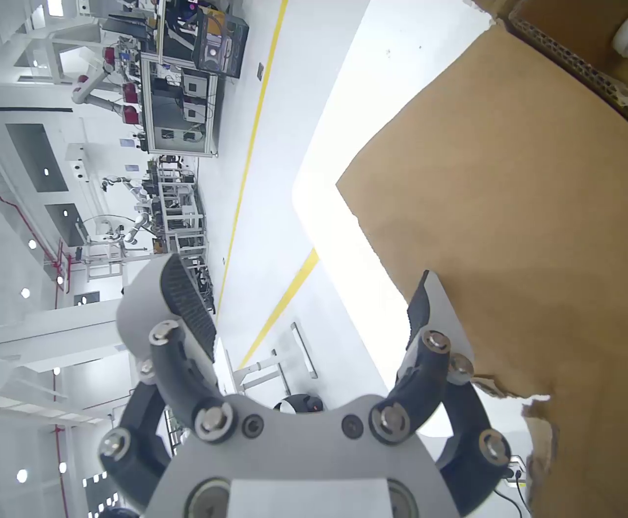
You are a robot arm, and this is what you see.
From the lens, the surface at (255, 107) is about two hundred eight centimetres away.
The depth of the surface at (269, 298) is two hundred forty-three centimetres.
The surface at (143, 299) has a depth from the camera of eight centimetres.
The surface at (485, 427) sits seven centimetres from the camera.
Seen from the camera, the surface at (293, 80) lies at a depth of one hundred fifty-five centimetres.
